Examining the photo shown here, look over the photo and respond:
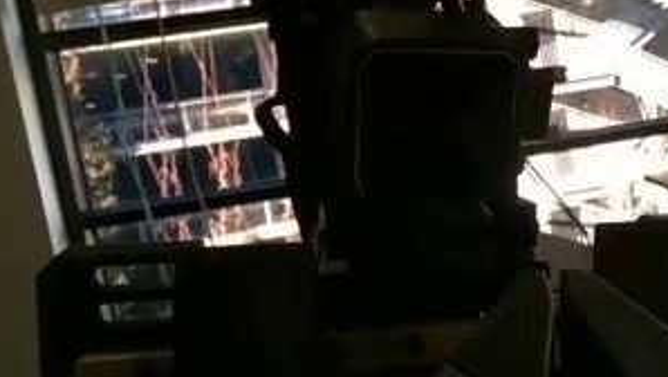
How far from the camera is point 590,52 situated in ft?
11.046

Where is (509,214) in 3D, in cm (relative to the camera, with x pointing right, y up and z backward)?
(4.9, -0.7, -19.9)

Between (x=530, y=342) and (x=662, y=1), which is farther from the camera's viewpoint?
(x=662, y=1)

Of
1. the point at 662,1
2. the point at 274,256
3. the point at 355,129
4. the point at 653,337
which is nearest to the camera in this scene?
the point at 653,337

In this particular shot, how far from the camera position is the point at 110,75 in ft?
11.704

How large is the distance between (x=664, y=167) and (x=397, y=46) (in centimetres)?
359.3

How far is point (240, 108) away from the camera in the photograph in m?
3.567

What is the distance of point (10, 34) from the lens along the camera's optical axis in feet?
10.826

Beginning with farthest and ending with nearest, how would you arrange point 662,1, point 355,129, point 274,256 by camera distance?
point 662,1
point 355,129
point 274,256

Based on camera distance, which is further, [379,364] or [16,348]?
[16,348]

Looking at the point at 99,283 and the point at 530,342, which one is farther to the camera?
the point at 99,283

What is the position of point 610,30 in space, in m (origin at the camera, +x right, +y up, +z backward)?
(1.346, 0.775, -3.345)

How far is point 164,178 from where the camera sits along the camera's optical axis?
11.887ft

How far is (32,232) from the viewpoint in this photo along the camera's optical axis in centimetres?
333.8

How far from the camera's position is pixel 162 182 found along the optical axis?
3.628 m

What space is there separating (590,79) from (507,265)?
345.2 centimetres

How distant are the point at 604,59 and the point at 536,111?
346.4cm

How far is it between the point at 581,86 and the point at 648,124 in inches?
15.64

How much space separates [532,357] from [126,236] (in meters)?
3.721

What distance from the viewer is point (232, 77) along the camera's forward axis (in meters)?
3.546

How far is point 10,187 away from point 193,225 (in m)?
0.760

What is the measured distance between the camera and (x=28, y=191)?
332.5 centimetres

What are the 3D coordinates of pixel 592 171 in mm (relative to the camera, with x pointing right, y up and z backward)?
(1276, 81, -3421)
